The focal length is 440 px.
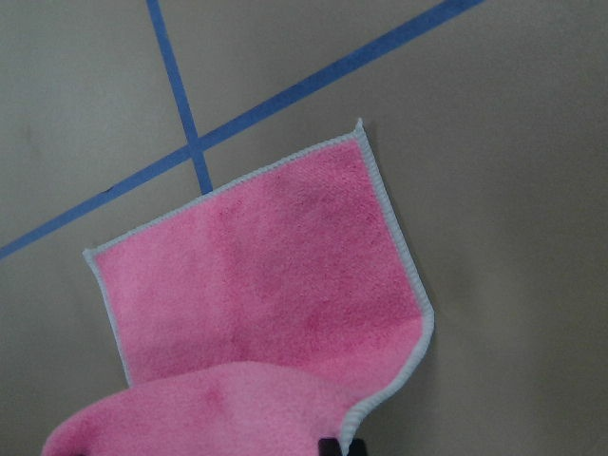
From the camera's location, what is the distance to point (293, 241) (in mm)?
271

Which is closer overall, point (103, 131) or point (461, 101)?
point (461, 101)

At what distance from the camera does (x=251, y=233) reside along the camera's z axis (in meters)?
0.285

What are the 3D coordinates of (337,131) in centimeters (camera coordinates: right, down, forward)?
(2.0, -5.6, 25.6)

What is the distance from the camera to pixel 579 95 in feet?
0.657

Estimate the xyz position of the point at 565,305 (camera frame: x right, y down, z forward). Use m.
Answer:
(0.123, 0.037, 0.206)

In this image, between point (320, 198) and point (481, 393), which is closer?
point (481, 393)

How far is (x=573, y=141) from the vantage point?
202mm

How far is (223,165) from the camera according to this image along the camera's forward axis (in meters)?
0.295

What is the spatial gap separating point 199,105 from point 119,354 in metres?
0.206

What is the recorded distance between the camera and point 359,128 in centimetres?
24.9

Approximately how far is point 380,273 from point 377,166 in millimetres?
60

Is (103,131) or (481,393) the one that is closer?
(481,393)

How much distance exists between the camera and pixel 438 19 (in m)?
0.228

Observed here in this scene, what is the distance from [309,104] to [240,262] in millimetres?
111

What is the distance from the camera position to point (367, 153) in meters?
0.248

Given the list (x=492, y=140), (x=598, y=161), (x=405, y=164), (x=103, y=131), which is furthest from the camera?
(x=103, y=131)

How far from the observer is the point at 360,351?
251 millimetres

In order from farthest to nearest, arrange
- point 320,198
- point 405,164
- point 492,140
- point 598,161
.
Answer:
point 320,198, point 405,164, point 492,140, point 598,161

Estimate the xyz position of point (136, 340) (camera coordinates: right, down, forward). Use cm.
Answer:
(-13.0, 8.8, 33.8)

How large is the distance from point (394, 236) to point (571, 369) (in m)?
0.104

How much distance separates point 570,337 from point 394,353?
0.275 ft

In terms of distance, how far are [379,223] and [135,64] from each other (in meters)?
0.225
